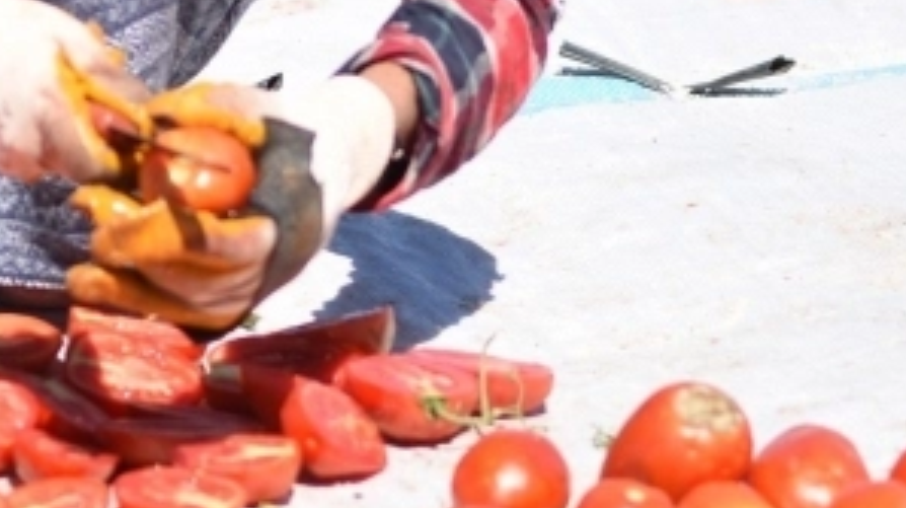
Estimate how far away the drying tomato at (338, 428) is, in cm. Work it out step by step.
Edge pixels: (278, 427), (377, 427)
Actual size ≈ 8.6 cm
Apparent size = 377 − 278 = 99 px
Focal length ≈ 2600 px
Distance = focal length × actual size / apparent size = 2600 × 8.6 / 99 = 225.9 cm
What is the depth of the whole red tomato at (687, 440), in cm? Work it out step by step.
Edge pixels: (607, 449), (753, 449)
Actual size ≈ 11.9 cm
Apparent size = 753 − 607 = 146 px
Distance = focal length × actual size / apparent size = 2600 × 11.9 / 146 = 211.9 cm
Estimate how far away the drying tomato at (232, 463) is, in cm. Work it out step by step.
Edge pixels: (177, 446), (285, 500)
Actual size ≈ 10.2 cm
Apparent size = √((285 − 177)² + (500 − 446)²) = 121 px
Distance = focal length × actual size / apparent size = 2600 × 10.2 / 121 = 219.2 cm
